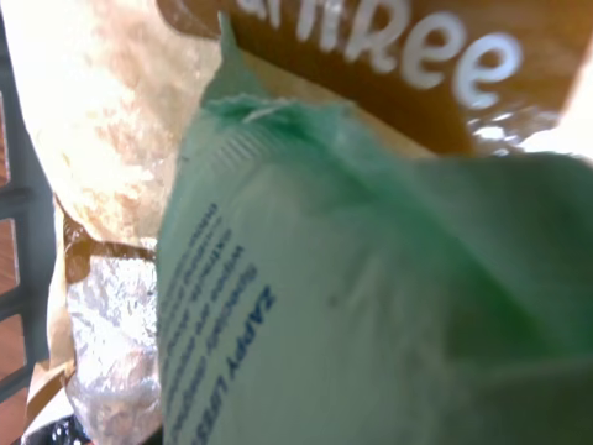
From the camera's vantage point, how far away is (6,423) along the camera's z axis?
0.144m

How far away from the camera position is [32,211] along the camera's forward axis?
0.114m

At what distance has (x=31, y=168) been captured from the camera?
0.357 ft

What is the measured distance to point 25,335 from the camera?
0.131 meters

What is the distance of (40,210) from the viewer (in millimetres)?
116

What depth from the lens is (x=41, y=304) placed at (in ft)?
0.427
